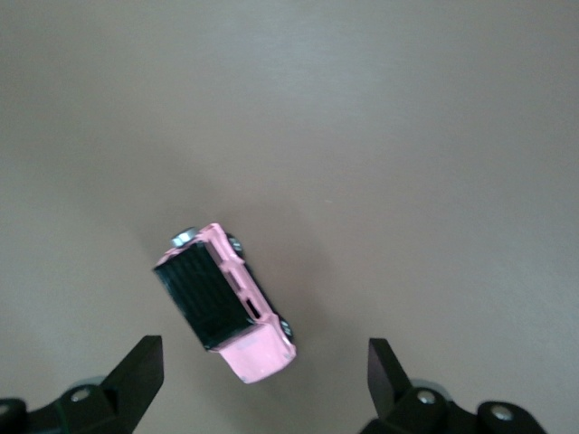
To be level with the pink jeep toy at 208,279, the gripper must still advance 78 mm.
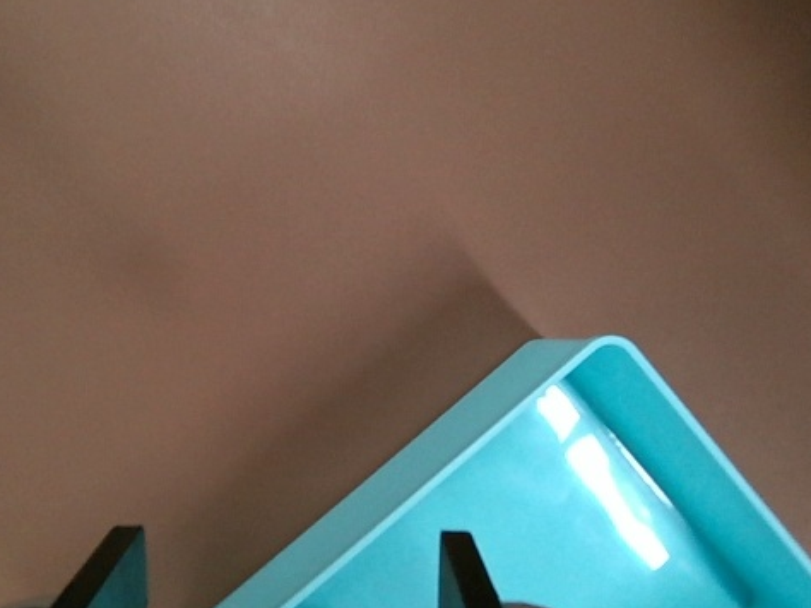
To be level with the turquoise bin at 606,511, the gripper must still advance 231 mm.
